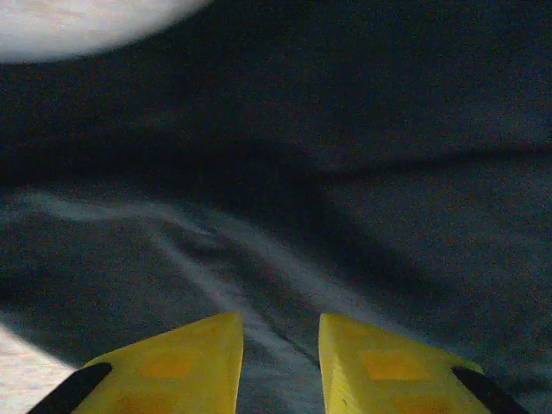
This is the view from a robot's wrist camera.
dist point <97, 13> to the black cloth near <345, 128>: 8.0 centimeters
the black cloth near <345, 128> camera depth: 11.4 centimeters
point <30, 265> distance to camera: 11.5 centimeters
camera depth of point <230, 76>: 10.1 centimeters
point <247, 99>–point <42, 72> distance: 5.8 centimeters
